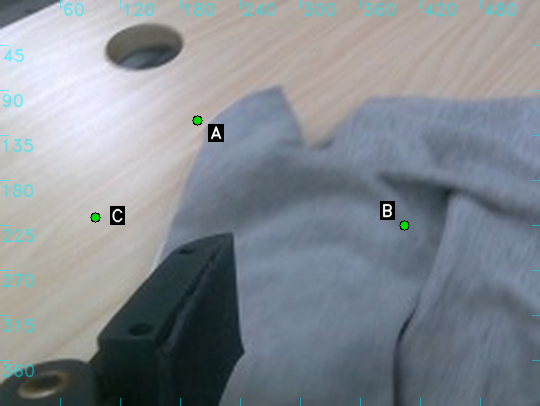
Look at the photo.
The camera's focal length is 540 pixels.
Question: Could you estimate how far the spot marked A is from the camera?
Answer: 13.0 inches.

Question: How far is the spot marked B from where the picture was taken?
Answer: 7.3 inches.

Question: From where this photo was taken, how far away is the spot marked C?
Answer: 11.5 inches.

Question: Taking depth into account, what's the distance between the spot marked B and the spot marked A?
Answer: 7.1 inches.

